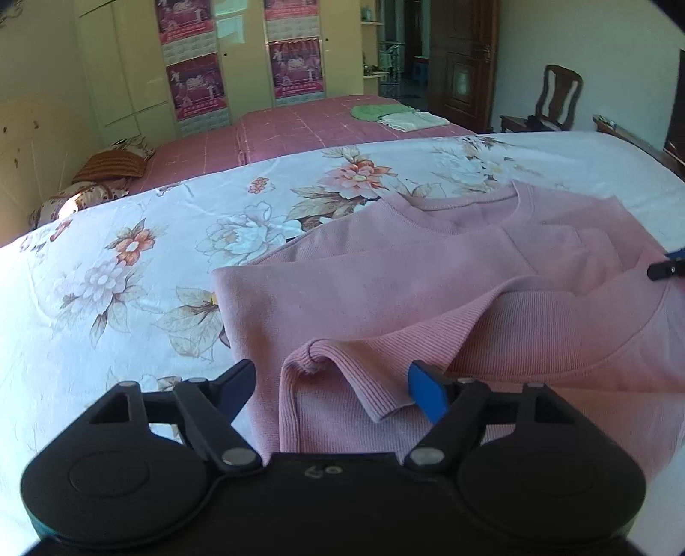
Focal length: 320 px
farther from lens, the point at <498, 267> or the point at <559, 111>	The point at <559, 111>.
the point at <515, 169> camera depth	41 cm.
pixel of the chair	<556, 99>
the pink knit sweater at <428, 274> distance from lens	25 cm.
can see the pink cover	Yes.
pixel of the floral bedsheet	<128, 264>
